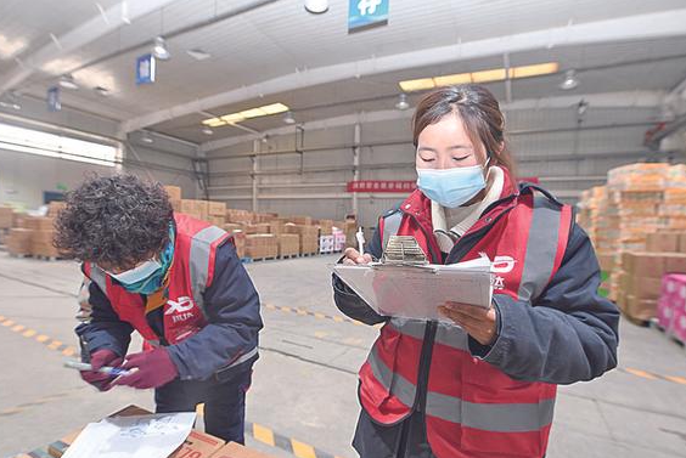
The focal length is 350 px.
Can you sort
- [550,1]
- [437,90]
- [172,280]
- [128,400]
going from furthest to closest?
1. [550,1]
2. [128,400]
3. [172,280]
4. [437,90]

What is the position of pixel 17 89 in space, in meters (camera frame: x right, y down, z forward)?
(-12.30, -5.27, 13.05)

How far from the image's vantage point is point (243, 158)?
20.6 meters

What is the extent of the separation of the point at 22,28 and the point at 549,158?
17.2 meters

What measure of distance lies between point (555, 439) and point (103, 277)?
2752 millimetres

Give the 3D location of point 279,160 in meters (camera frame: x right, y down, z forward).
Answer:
(-3.56, -3.74, 19.43)

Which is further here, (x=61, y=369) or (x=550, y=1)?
(x=550, y=1)

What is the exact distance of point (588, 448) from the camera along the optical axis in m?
2.21

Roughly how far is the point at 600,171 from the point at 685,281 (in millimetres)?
10797

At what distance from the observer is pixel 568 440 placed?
229 cm

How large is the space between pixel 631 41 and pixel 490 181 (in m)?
11.0

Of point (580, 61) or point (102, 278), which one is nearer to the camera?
point (102, 278)

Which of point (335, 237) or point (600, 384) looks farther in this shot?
point (335, 237)

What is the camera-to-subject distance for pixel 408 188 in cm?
1559

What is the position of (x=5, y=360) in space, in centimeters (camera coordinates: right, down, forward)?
(-314, 122, 313)

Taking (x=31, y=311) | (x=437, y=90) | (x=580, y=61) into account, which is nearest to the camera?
(x=437, y=90)

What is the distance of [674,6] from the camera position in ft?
24.1

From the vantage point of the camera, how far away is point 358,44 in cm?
962

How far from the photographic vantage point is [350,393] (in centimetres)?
281

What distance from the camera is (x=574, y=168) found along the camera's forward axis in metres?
13.2

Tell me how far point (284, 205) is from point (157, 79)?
8.65m

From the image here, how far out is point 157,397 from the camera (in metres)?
1.41

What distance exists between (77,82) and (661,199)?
56.2 feet
